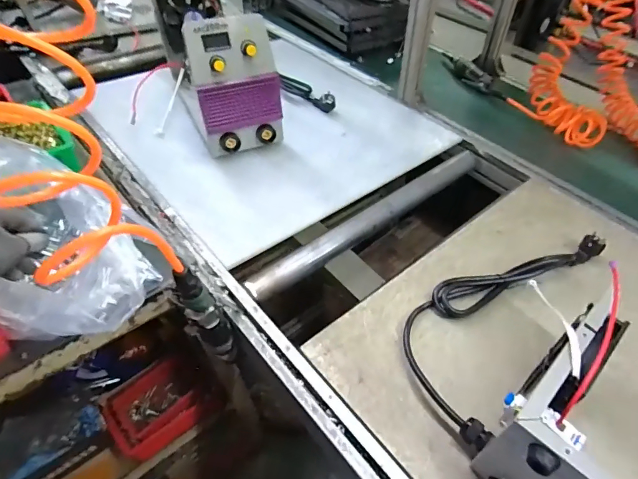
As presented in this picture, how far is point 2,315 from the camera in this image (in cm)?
50.0

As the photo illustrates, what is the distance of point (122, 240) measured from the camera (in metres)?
0.61

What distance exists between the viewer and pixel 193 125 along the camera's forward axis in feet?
3.03

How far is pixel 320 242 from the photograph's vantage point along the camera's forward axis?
2.281ft

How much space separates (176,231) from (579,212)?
2.442 feet

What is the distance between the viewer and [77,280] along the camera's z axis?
583mm

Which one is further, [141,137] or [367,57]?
[367,57]

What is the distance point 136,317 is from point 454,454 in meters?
0.46

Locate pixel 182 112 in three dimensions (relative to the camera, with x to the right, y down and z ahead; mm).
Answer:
(-303, -285, 954)

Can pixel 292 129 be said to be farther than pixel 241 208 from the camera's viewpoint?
Yes

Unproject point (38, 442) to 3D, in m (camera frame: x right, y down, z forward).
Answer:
(-0.561, 0.412, 0.850)

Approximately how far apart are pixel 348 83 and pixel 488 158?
417mm

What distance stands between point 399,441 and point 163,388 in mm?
601

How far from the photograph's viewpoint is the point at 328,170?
80.9 centimetres

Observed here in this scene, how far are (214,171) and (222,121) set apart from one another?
0.10 metres

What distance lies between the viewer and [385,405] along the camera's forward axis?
48.2cm

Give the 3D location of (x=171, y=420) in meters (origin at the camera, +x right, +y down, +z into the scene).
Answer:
(-0.290, 0.364, 0.813)

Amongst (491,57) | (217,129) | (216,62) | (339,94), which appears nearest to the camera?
(216,62)

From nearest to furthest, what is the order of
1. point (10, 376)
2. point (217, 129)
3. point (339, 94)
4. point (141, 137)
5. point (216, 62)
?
point (10, 376) < point (216, 62) < point (217, 129) < point (141, 137) < point (339, 94)

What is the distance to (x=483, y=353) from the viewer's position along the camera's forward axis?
20.84 inches

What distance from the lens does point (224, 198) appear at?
2.475 feet

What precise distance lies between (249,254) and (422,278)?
0.28m

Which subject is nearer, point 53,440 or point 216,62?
point 216,62
